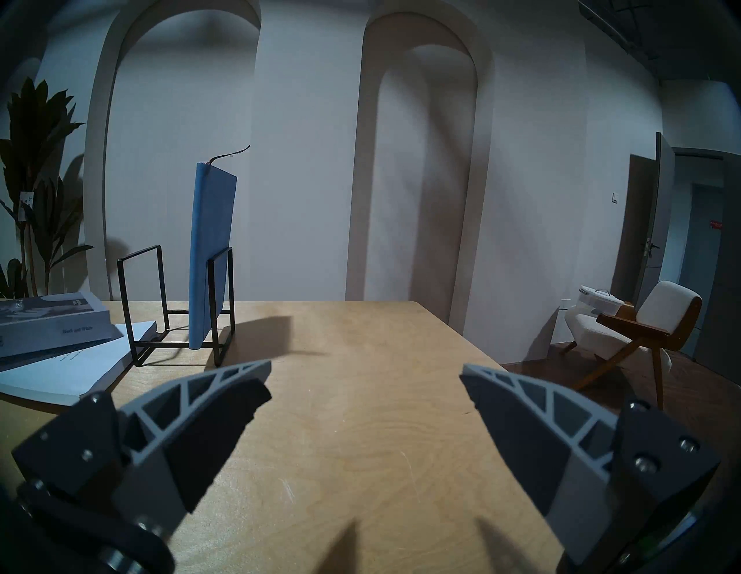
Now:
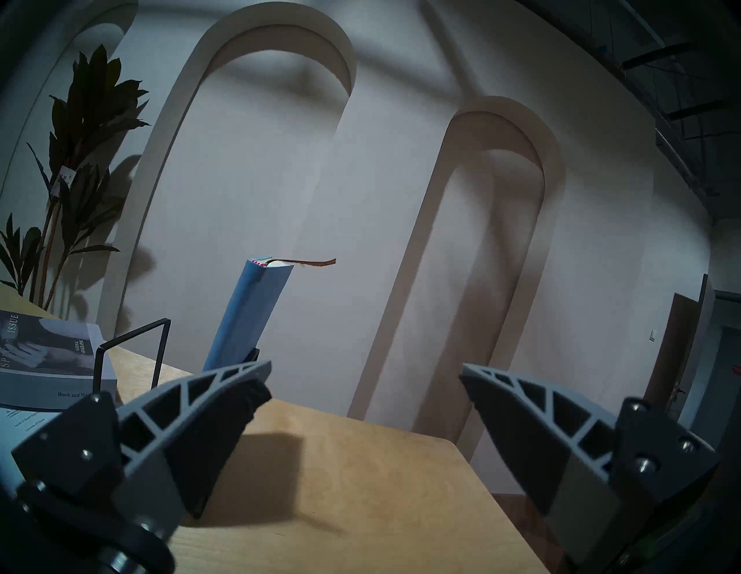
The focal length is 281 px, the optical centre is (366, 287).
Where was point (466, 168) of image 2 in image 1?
[394, 72]
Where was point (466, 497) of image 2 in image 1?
[423, 327]
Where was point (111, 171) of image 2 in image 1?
[63, 179]
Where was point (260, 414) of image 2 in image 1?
[254, 310]
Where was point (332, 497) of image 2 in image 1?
[316, 339]
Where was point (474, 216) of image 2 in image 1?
[413, 117]
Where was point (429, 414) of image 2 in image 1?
hidden
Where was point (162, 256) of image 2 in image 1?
[131, 239]
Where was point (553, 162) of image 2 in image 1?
[478, 47]
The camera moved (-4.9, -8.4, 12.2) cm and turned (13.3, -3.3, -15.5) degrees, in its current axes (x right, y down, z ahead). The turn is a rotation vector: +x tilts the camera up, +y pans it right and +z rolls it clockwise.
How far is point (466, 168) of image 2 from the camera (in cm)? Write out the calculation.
Match in image 1: (394, 72)
Lens distortion: too large to triangulate
Depth ≈ 156.3 cm
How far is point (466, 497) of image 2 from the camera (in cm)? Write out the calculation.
Match in image 1: (423, 327)
Lens distortion: too large to triangulate
Depth ≈ 37.7 cm
